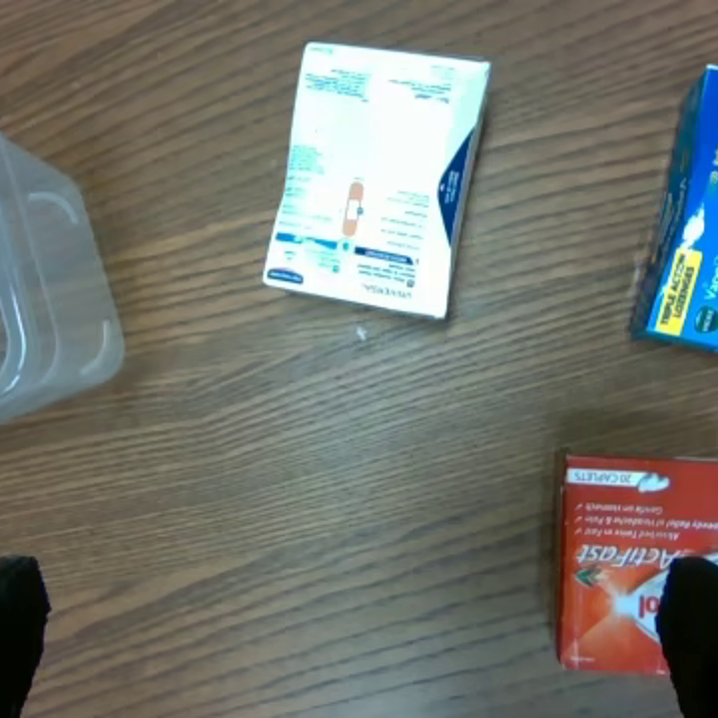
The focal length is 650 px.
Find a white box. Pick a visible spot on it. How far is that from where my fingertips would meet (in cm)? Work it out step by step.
Where the fingertips would meet: at (341, 593), depth: about 9.5 cm
White box: at (385, 122), depth: about 27.6 cm
Ahead = object depth - fingertip depth = 27.6 - 9.5 = 18.1 cm
Right of the fingertips: about 1.8 cm
Down from the fingertips: about -13.4 cm
Distance = sqrt(ahead^2 + right^2 + down^2) = sqrt(18.1^2 + 1.8^2 + (-13.4)^2) = 22.6 cm
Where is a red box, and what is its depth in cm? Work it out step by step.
Position in the image: (649, 509)
Edges: (646, 673), (654, 459)
Size in the image = sqrt((654 - 646)^2 + (673 - 459)^2) = 214 px
True size: about 8.6 cm
Depth = focal length * true size / size in the image = 650 * 8.6 / 214 = 26.1 cm
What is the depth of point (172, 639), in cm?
32.3
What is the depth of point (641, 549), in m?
0.261
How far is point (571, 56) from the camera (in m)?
0.302
